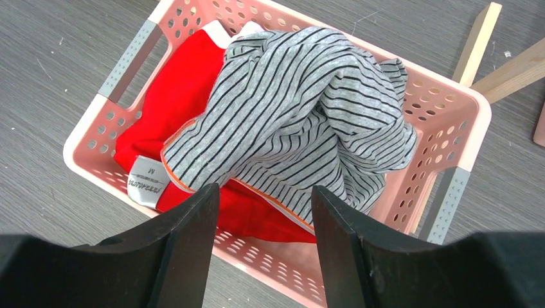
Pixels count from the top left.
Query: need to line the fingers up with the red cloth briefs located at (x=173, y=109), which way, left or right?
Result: For the red cloth briefs located at (x=173, y=109), it's left.
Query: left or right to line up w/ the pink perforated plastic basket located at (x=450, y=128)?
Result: Looks like right.
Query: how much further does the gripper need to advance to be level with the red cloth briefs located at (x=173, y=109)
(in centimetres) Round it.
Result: The red cloth briefs located at (x=173, y=109): 10 centimetres.
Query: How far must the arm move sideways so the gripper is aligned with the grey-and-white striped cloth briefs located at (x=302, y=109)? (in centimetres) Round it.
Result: Roughly 2 centimetres to the right.
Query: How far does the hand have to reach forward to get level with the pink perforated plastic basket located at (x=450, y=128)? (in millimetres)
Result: 98 millimetres along the approach axis.
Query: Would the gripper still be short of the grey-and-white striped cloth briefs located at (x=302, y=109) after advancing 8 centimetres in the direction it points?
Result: No
